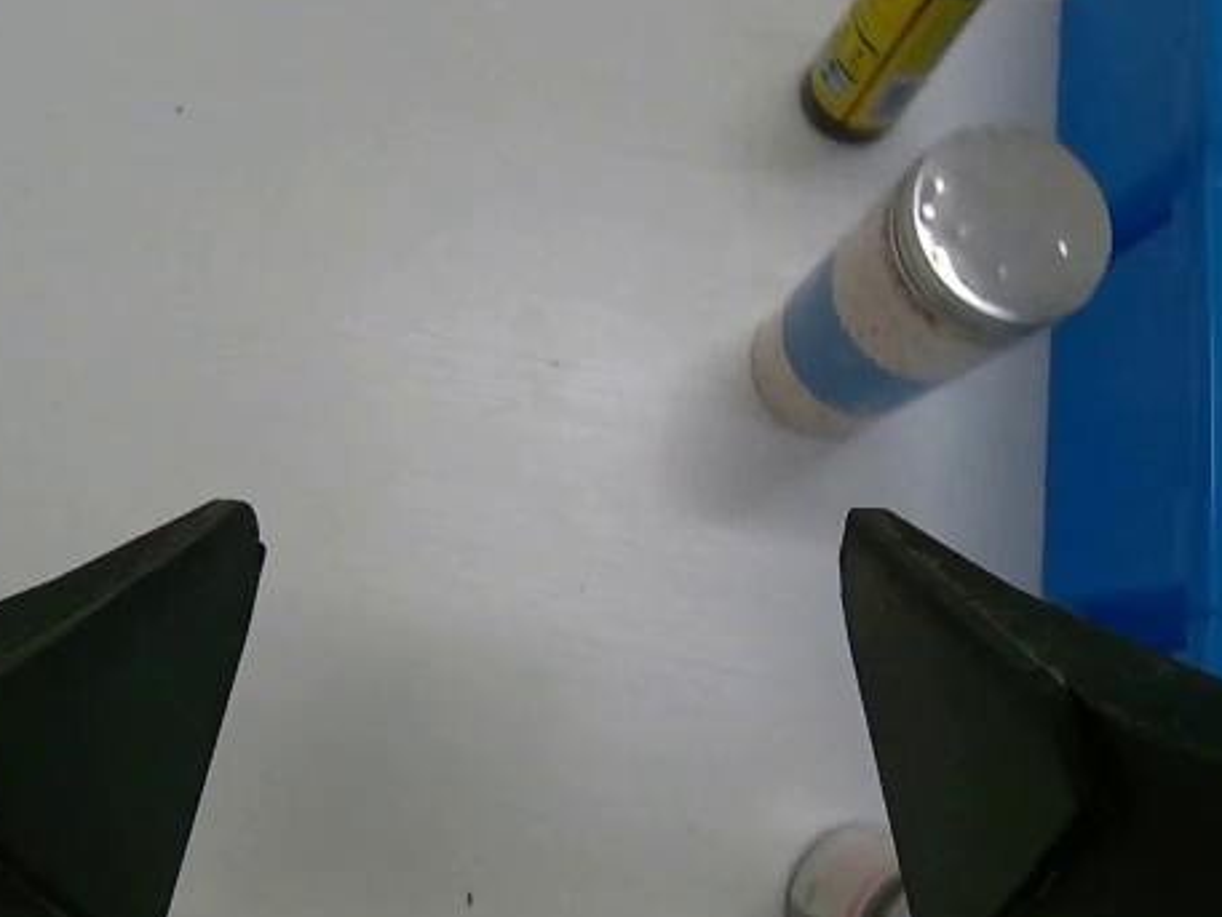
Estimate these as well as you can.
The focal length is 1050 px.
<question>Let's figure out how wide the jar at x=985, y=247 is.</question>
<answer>0.057 m</answer>
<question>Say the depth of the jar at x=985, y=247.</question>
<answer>0.274 m</answer>
